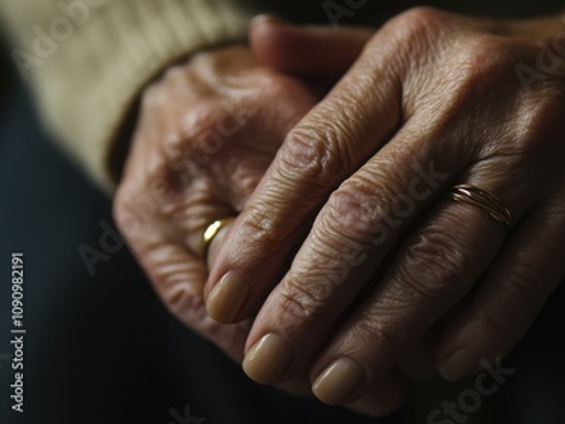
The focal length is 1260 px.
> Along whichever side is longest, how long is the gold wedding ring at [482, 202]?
About 1.9 cm
